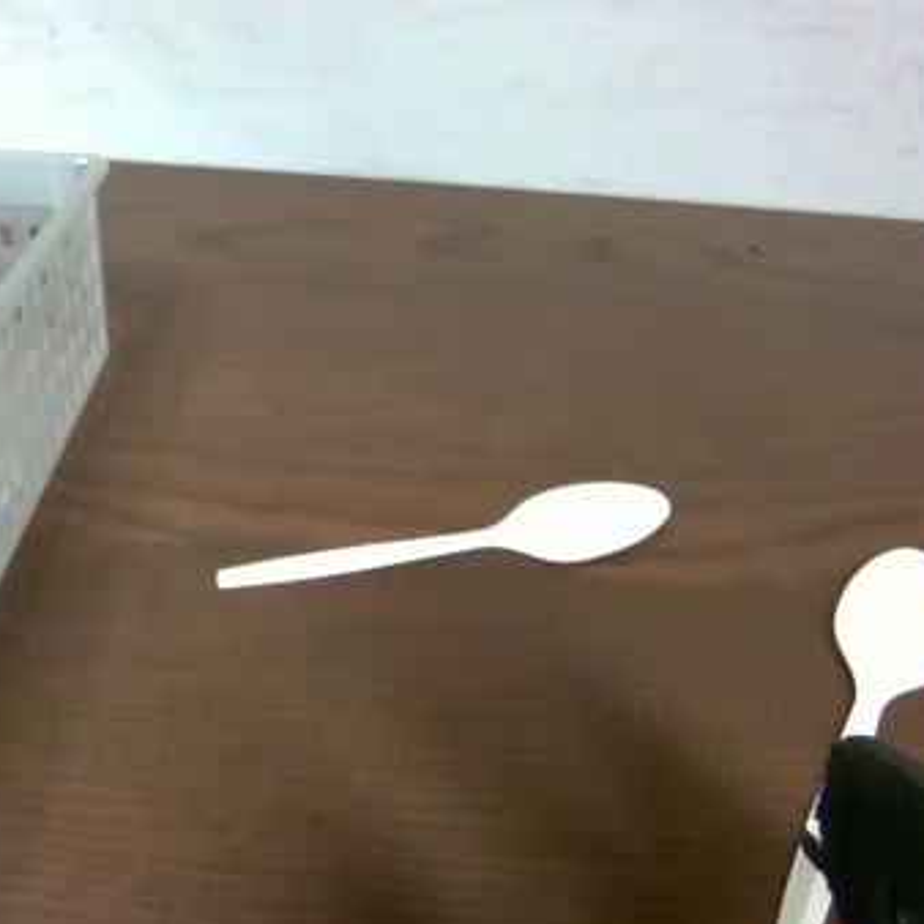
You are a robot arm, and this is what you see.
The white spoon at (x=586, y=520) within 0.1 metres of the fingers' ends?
no
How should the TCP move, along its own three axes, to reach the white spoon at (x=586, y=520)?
right: 0.076 metres, then down: 0.083 metres, then forward: 0.236 metres
